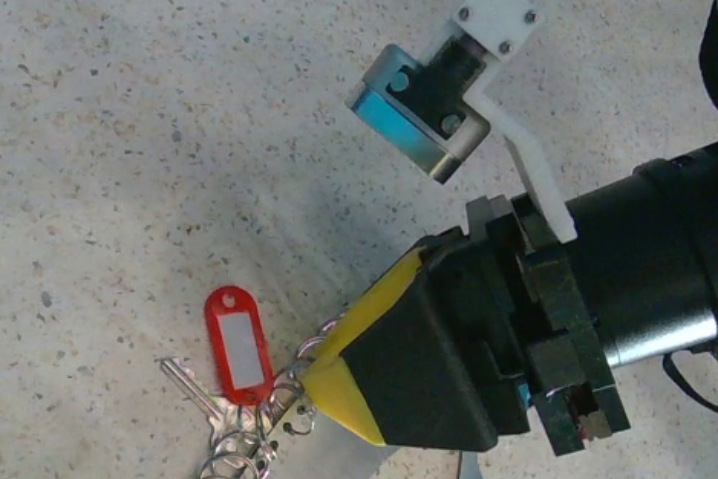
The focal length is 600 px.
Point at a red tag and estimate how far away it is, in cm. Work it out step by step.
Pixel: (236, 331)
Edges: (225, 286), (252, 404)
Size in pixels = √((252 − 225)² + (404 − 286)²) = 121 px
Real size ≈ 4.9 cm
Distance from the camera = focal length × real size / size in pixels = 600 × 4.9 / 121 = 24.3 cm
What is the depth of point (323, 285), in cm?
26.6
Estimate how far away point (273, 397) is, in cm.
24.5
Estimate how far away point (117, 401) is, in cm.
21.4
